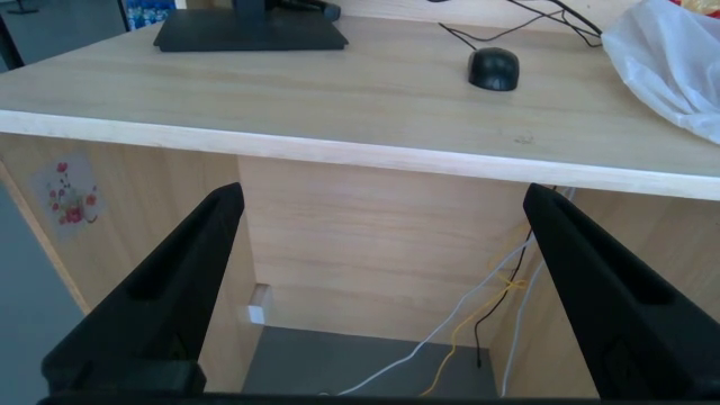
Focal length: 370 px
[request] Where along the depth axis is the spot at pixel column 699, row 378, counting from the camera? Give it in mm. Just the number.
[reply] 63
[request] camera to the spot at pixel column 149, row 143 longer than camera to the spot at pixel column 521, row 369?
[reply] nope
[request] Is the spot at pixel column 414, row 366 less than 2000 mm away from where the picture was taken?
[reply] yep
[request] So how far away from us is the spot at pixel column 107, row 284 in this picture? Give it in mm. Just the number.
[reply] 419
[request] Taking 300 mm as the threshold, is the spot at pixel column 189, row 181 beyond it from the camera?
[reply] yep
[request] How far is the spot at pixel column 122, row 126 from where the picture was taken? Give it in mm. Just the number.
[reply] 231
